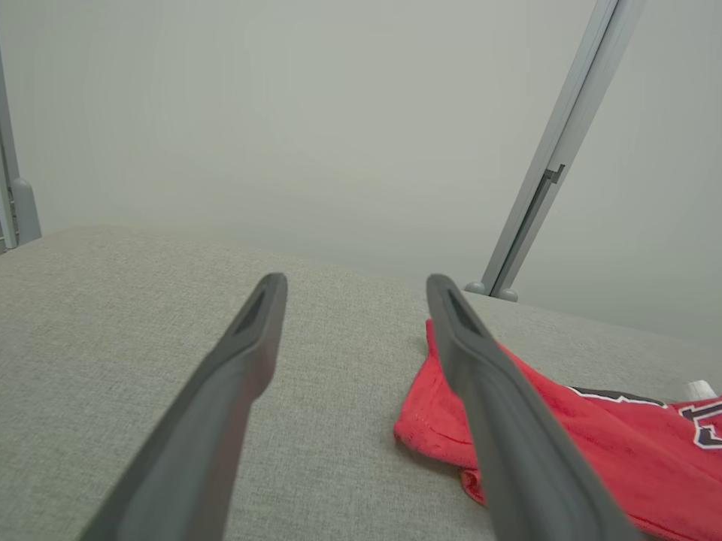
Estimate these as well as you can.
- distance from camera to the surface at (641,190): 63 centimeters
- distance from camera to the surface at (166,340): 28 centimeters
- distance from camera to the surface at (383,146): 65 centimeters
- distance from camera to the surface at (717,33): 51 centimeters
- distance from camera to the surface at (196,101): 64 centimeters
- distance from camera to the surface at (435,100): 60 centimeters
